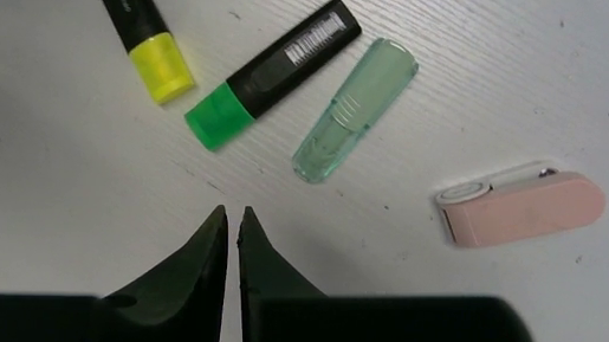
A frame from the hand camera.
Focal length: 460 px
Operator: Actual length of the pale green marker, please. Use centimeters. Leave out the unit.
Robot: 9
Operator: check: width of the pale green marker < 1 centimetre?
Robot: nope
